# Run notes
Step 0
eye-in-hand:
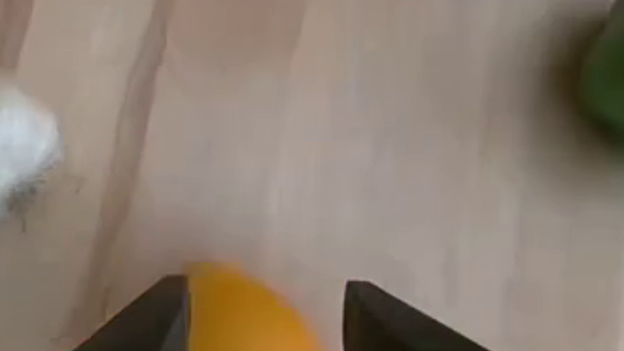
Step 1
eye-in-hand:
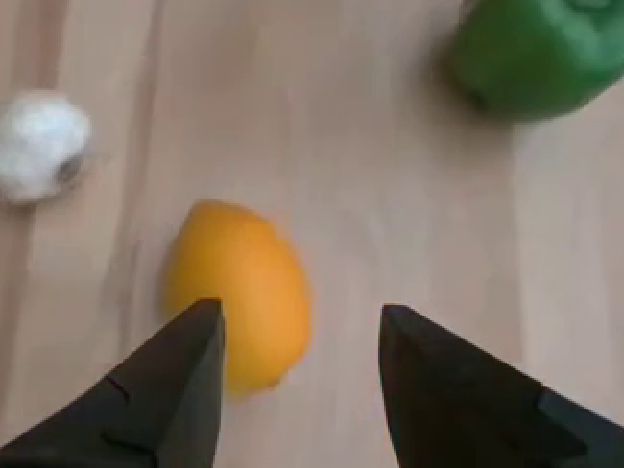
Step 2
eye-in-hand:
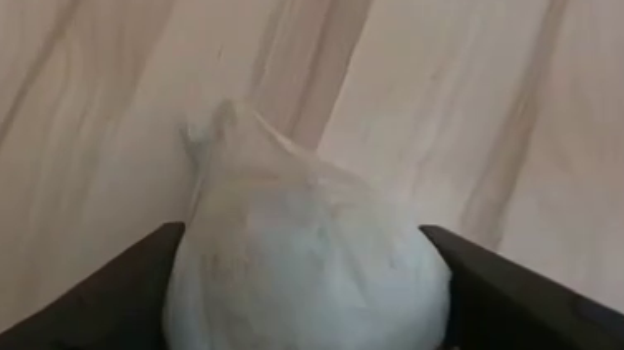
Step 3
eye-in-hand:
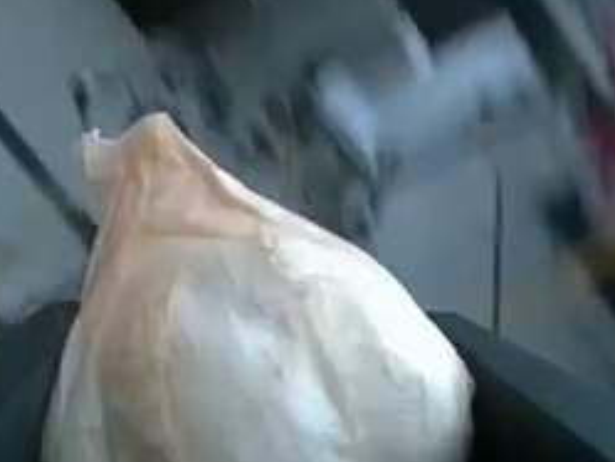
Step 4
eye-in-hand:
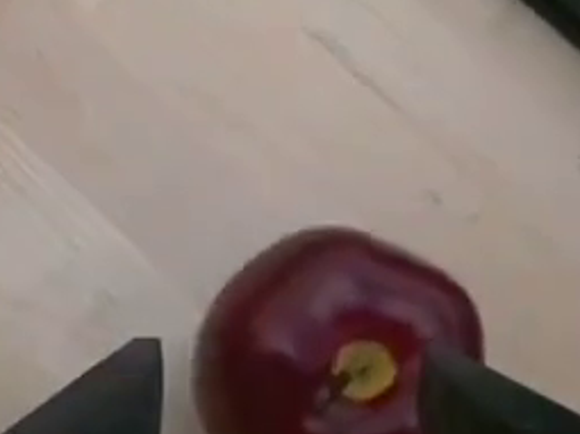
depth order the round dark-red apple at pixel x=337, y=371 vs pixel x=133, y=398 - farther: the round dark-red apple at pixel x=337, y=371
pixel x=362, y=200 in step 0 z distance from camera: 0.22m
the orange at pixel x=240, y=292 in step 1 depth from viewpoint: 0.23m
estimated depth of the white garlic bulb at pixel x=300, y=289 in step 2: 0.08m
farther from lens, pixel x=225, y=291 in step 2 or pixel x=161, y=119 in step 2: pixel x=161, y=119 in step 2
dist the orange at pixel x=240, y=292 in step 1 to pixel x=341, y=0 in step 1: 0.18m
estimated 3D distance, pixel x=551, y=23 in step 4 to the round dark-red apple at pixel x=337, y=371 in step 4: 0.17m
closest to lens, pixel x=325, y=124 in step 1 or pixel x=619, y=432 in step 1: pixel x=619, y=432 in step 1
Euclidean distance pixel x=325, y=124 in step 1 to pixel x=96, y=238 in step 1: 0.13m
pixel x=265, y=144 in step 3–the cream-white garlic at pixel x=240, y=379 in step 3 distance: 2.76m
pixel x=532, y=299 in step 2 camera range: 0.08m
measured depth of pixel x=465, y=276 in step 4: 0.25m
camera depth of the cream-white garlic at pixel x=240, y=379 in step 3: 0.08m
